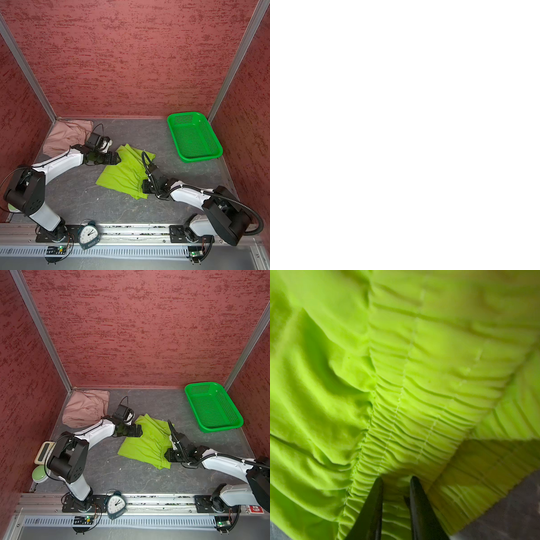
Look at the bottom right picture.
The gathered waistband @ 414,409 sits 5.1 cm from the gripper's fingertips.
